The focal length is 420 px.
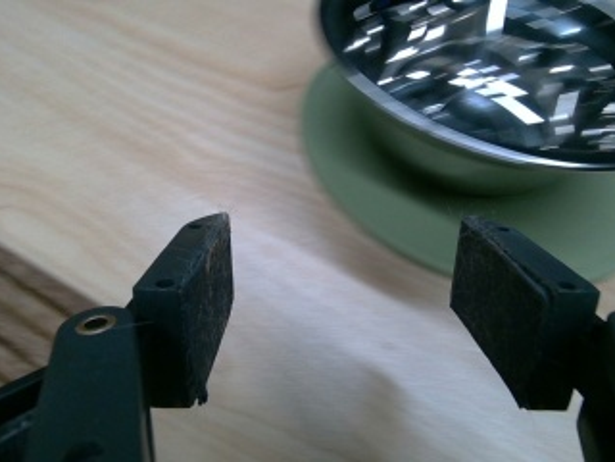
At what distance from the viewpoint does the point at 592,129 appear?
16.8cm

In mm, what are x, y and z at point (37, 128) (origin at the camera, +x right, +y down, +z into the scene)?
(-113, -43, 173)

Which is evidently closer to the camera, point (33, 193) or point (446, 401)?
point (446, 401)

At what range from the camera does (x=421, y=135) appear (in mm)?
121

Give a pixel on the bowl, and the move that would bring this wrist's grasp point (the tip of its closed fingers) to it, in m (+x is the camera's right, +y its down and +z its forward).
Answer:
[517,74], offset (0.089, -0.080, 0.082)

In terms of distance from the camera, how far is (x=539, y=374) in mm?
71

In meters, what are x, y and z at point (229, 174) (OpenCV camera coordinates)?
(-0.031, -0.023, 0.167)

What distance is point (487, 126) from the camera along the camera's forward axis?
0.586 ft

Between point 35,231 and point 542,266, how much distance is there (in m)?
0.154

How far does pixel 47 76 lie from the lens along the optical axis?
0.193 meters

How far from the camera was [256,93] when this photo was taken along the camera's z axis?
0.652ft

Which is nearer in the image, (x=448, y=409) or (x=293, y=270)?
(x=448, y=409)

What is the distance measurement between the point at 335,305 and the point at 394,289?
22 millimetres

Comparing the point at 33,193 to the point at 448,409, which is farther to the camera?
the point at 33,193

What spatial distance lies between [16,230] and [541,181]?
7.36 inches

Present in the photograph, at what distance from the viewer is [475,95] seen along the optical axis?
0.189m

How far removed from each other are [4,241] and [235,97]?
4.34 inches

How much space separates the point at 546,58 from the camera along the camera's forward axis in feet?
0.614
